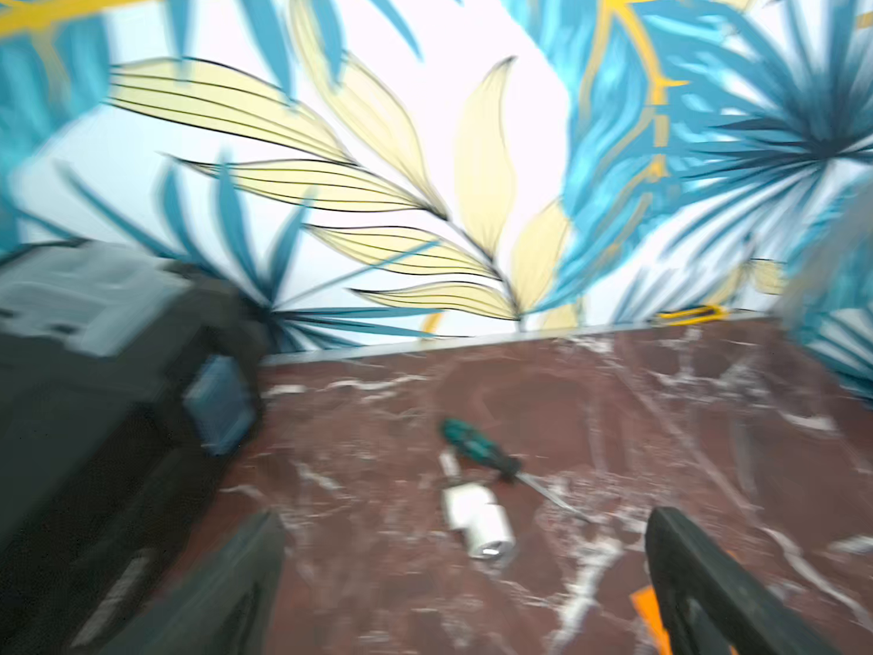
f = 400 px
<question>Along the gripper's axis, how far is the green-and-black-handled screwdriver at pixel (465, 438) ahead of the jaws, in centimeters? Roughly is fine.</question>
<answer>Estimated 26 centimetres.</answer>
